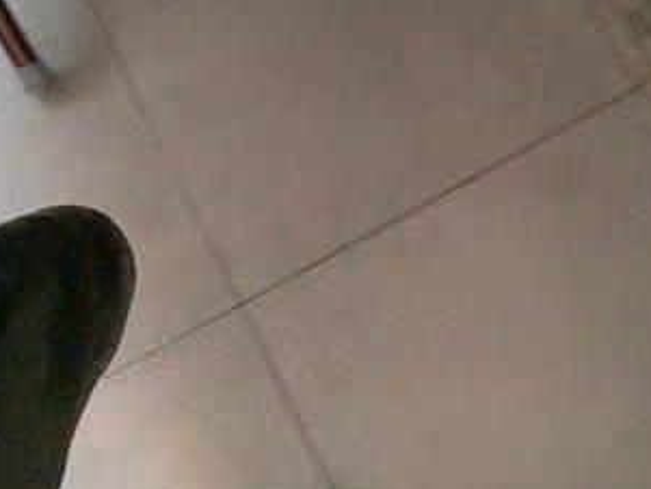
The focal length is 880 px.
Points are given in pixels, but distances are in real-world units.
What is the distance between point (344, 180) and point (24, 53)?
28.1 cm

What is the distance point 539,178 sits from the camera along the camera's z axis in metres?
0.680

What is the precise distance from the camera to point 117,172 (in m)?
0.719

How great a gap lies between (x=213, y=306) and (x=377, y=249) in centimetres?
13.7

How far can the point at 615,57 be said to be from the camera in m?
0.691

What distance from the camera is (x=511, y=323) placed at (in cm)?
66.2

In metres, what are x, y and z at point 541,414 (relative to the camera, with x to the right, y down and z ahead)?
(0.160, 0.125, 0.648)

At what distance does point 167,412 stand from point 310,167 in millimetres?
221

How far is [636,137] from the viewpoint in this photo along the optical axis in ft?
2.227

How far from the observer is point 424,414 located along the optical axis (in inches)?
25.92

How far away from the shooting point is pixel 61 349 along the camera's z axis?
0.281 ft

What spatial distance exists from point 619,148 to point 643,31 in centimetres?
10.1

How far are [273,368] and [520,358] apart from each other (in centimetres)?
18.7

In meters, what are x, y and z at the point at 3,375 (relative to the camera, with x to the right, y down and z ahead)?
(-0.026, 0.010, 0.071)

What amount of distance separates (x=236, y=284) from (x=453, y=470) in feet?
0.711

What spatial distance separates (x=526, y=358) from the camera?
65.7cm

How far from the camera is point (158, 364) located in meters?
0.689

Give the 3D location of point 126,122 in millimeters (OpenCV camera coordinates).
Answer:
(-166, -103, 726)
